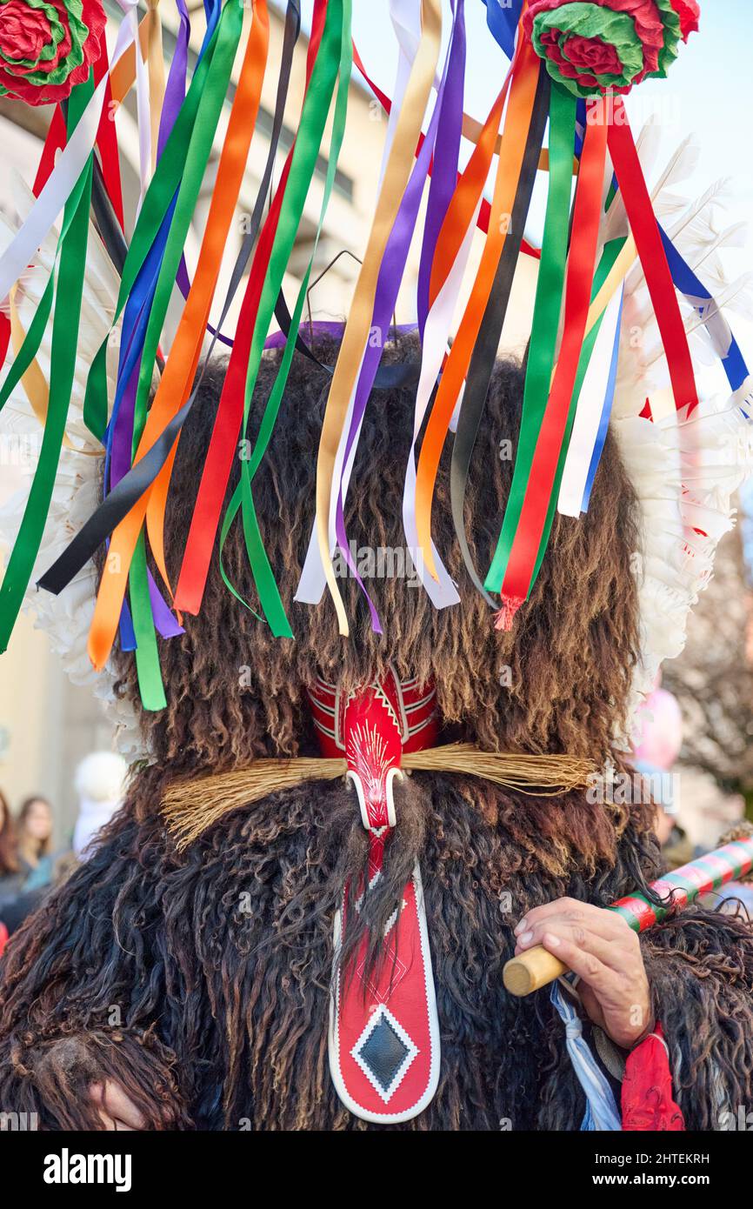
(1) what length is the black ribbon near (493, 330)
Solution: 0.41 m.
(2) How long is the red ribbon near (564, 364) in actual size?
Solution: 0.41 m.
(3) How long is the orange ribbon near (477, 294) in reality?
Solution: 0.41 m.
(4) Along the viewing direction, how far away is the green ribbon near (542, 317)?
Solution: 1.38 m.
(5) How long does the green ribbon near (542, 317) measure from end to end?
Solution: 0.39 m.
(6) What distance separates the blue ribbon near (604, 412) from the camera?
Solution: 1.41 m.
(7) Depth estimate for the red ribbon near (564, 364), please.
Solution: 1.38 m.
